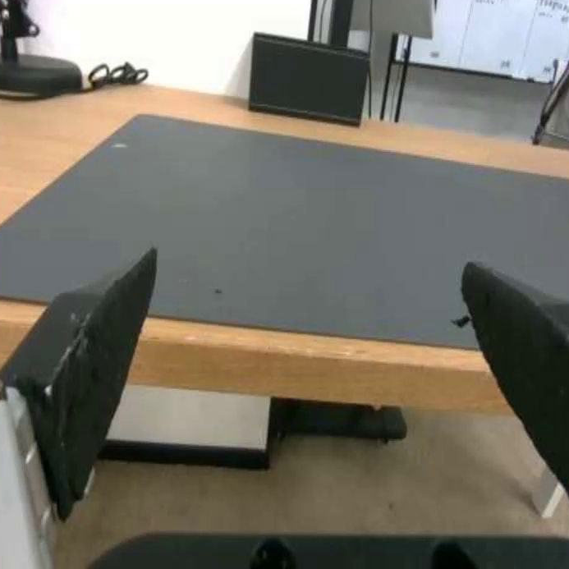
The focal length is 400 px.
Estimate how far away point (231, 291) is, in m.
0.248
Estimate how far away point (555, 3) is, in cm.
269.9
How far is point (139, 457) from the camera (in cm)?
110.0
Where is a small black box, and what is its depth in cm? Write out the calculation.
Pixel: (300, 79)
Opposite edges: (251, 71), (364, 87)
Apparent size = √((364 - 251)² + (87 - 71)²) = 114 px
Physical size ≈ 19.8 cm
Depth = focal length · physical size / apparent size = 400 · 19.8 / 114 = 69.5 cm
